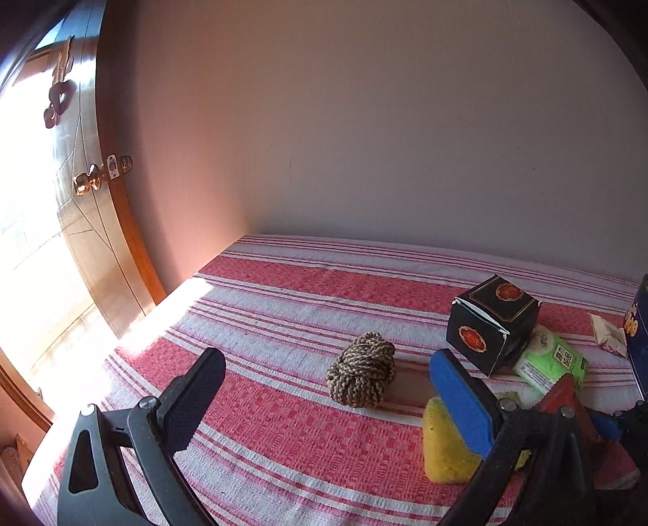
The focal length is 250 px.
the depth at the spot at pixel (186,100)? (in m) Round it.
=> Roughly 0.35 m from the viewpoint.
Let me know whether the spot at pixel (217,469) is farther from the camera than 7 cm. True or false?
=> True
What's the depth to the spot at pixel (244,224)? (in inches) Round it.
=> Maybe 18 in.
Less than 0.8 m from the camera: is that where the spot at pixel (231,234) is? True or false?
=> True
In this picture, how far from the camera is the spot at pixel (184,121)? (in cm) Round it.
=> 38 cm.
